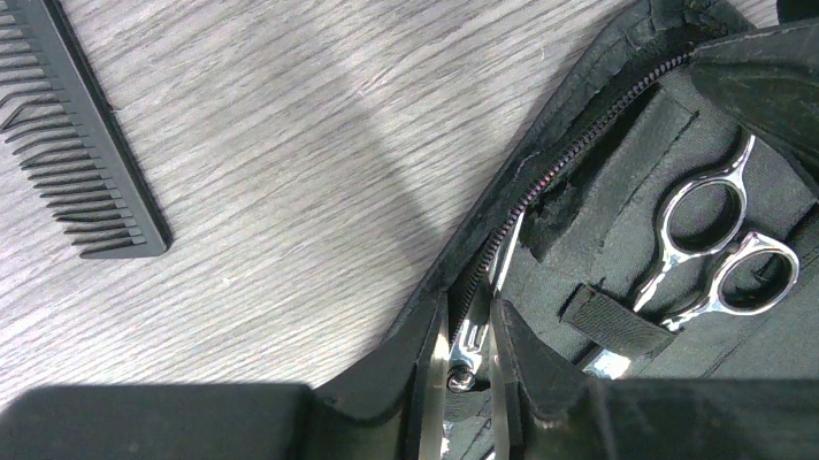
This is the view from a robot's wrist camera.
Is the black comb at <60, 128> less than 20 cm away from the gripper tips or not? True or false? True.
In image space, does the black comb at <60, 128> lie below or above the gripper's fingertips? Above.
